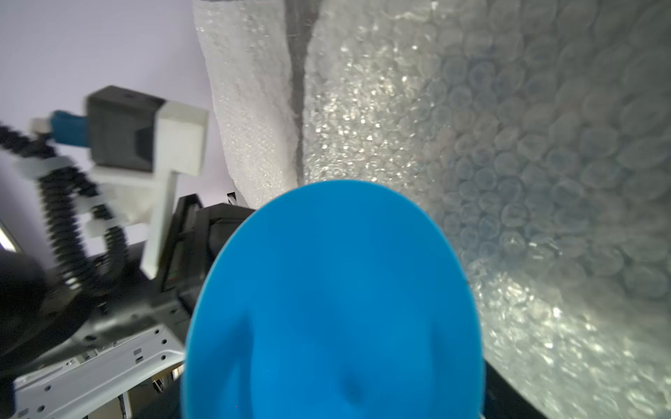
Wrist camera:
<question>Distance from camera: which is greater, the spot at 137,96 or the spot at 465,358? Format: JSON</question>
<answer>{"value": "spot at 137,96"}</answer>
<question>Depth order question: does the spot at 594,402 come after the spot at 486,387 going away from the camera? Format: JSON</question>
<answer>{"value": true}</answer>
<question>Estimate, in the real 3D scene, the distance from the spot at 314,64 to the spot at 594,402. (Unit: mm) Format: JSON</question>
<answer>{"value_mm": 227}</answer>
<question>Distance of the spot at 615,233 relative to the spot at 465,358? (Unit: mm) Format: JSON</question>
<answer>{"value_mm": 75}</answer>
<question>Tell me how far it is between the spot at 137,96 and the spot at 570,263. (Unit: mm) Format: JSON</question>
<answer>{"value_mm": 205}</answer>
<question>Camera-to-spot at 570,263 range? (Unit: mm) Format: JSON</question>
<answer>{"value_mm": 95}</answer>
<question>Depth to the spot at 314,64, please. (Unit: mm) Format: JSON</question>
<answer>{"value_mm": 170}</answer>
